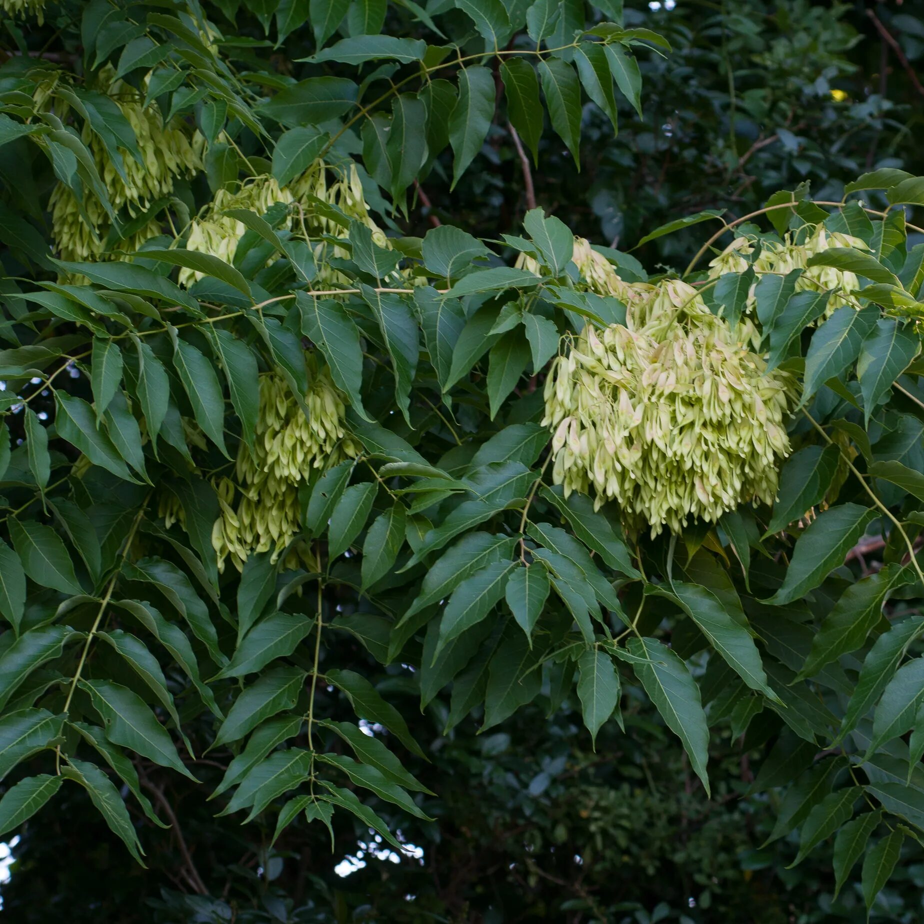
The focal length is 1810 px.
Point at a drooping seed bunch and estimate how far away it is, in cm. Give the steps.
Location: (668, 413)
Opposite edges: (548, 378), (788, 448)
Size in pixels = √((788 − 548)² + (448 − 378)²) = 250 px
Actual size ≈ 19.1 cm
Distance = focal length × actual size ÷ size in pixels = 1810 × 19.1 ÷ 250 = 138.3 cm
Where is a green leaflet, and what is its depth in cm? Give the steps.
Location: (674, 698)
Opposite edges: (644, 639), (710, 790)
Size in pixels = √((710 − 644)² + (790 − 639)²) = 165 px
Actual size ≈ 12.4 cm
Distance = focal length × actual size ÷ size in pixels = 1810 × 12.4 ÷ 165 = 136.0 cm
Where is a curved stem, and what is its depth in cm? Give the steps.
Location: (99, 620)
Opposite edges: (56, 773), (149, 495)
Size in pixels = √((149 − 56)² + (773 − 495)²) = 293 px
Actual size ≈ 23.0 cm
Distance = focal length × actual size ÷ size in pixels = 1810 × 23.0 ÷ 293 = 142.1 cm
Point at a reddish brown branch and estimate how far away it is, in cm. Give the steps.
Location: (179, 839)
Opposite edges: (145, 775), (203, 894)
Size in pixels = √((203 − 145)² + (894 − 775)²) = 132 px
Actual size ≈ 16.8 cm
Distance = focal length × actual size ÷ size in pixels = 1810 × 16.8 ÷ 132 = 230.4 cm
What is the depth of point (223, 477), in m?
1.486
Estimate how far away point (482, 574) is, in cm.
133.3
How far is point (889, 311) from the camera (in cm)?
142.6
